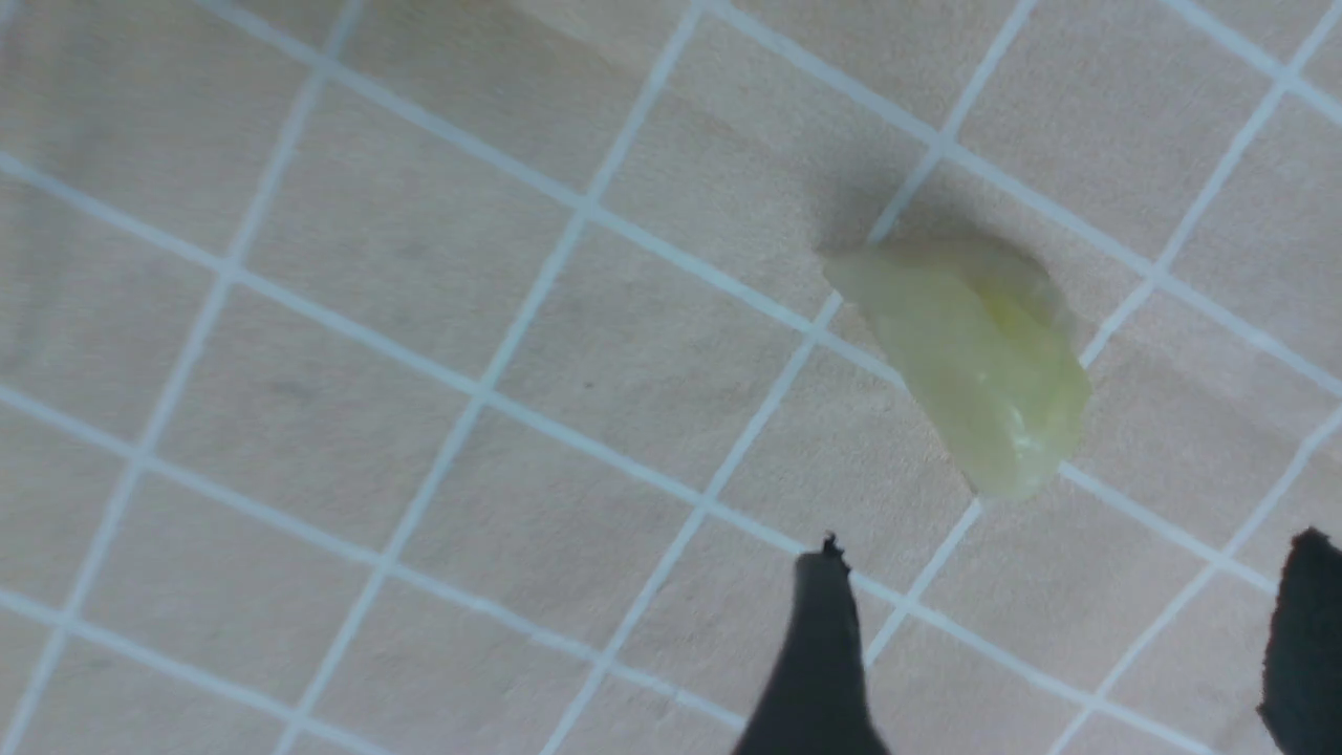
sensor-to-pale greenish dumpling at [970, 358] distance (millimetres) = 180
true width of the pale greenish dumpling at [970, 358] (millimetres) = 33
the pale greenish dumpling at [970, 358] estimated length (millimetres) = 52
